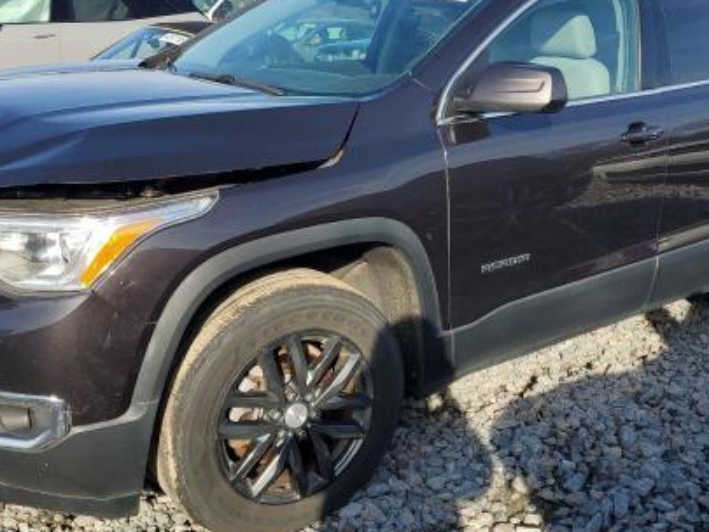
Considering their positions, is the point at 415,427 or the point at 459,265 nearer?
the point at 459,265

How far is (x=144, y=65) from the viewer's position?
3729 mm

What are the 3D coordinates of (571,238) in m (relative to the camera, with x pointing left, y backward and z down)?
(-0.83, -3.24, -0.10)

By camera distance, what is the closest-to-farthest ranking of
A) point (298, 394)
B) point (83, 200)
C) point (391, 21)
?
point (83, 200)
point (298, 394)
point (391, 21)

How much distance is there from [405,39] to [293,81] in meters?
0.44

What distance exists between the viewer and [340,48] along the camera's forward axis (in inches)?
129

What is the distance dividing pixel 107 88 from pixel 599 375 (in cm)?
255

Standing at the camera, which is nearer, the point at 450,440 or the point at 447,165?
the point at 447,165

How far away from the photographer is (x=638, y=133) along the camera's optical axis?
3.35 m

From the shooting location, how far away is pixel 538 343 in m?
3.33

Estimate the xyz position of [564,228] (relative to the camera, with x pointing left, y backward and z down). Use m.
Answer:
(-0.79, -3.19, -0.14)

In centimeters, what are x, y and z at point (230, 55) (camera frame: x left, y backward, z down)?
(52, -355, -89)

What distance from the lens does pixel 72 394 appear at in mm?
2295

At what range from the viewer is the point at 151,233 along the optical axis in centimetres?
228

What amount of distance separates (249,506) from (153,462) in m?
0.33

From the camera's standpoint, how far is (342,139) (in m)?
2.62

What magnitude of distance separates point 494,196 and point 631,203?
0.80 m

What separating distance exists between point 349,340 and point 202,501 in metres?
0.66

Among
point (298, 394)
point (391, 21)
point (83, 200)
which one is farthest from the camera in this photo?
point (391, 21)

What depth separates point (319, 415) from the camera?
276 cm

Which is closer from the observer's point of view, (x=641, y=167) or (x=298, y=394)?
(x=298, y=394)

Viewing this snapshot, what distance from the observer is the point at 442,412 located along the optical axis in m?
3.63

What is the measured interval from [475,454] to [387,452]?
14.3 inches
